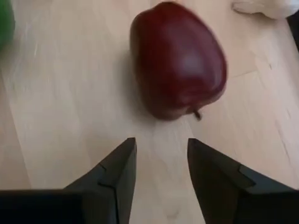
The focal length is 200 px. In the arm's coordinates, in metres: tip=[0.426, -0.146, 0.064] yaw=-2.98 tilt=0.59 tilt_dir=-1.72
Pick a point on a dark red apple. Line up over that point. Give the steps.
Dark red apple: pixel (178, 59)
Spot straight below the gripper: (140, 150)
Error right in the picture ~ 0.013 m
Error up in the picture ~ 0.055 m
Picture right, in the arm's axes = (cos(yaw), sin(yaw)) = (cos(-2.98), sin(-2.98)) = (-0.987, -0.161)
Picture up, in the arm's axes = (-sin(yaw), cos(yaw)) = (0.161, -0.987)
Move = error right * picture right + error up * picture up = 0.013 * (-0.987, -0.161) + 0.055 * (0.161, -0.987) = (-0.004, -0.056) m
New position = tip + move = (0.426, -0.146) + (-0.004, -0.056) = (0.422, -0.202) m
Distance to move = sqrt((-0.004)**2 + (-0.056)**2) = 0.056 m
Lined up before moving (within 0.02 m)? 0.056 >= 0.02, so no
